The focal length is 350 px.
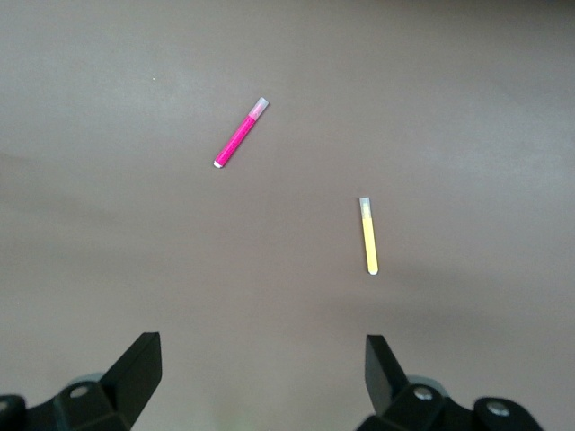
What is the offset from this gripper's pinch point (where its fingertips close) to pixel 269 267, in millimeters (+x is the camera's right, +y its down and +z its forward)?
(-25, 27, 438)

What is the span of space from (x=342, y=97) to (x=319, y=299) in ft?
1.120

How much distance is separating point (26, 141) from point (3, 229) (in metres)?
0.162

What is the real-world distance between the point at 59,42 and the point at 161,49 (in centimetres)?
16.4

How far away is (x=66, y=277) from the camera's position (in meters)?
0.613

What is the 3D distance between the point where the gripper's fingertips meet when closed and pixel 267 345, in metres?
0.493

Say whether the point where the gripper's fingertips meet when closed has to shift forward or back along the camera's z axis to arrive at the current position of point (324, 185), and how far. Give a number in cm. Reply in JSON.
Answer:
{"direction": "forward", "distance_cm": 41.3}

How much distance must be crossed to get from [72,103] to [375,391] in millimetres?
636

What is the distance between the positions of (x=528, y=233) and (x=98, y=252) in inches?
29.10

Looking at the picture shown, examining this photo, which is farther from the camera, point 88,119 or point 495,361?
point 495,361

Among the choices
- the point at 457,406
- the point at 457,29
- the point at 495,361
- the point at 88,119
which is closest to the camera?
the point at 457,406

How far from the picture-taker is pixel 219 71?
552 mm

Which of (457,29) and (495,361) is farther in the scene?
(495,361)

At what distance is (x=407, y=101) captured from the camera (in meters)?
0.552

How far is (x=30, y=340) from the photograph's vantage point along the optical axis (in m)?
0.635

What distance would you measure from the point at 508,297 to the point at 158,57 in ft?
2.333

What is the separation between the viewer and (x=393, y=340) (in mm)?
617

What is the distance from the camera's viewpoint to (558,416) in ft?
2.076

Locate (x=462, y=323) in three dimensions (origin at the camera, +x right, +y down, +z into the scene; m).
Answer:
(0.304, 0.189, 0.609)

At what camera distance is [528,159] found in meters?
0.562

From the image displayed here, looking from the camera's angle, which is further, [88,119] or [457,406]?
[88,119]

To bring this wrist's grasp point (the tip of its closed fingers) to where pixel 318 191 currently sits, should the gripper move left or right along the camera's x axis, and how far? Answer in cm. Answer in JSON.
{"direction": "right", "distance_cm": 5.8}

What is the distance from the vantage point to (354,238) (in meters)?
0.590

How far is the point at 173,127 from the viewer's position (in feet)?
1.862

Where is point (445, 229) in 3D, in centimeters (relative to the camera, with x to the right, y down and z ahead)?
(26.2, 2.1, 58.4)

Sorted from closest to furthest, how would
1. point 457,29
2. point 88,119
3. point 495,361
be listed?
1. point 457,29
2. point 88,119
3. point 495,361

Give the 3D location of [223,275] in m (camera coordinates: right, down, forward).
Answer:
(-0.116, 0.102, 0.606)
